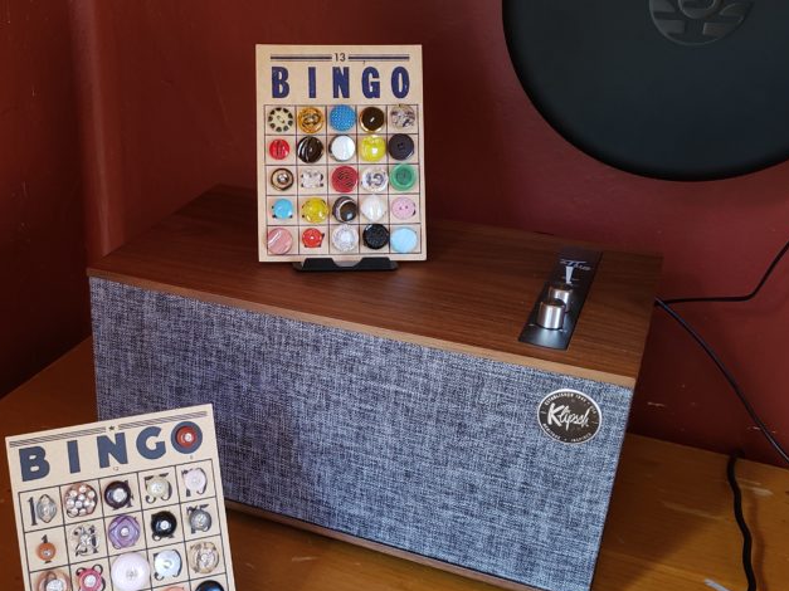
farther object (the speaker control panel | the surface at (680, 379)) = surface at (680, 379)
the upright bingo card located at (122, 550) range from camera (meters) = 0.910
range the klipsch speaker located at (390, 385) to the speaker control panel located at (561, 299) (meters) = 0.116
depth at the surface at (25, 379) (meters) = 1.251
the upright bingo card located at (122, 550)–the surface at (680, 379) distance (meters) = 0.469
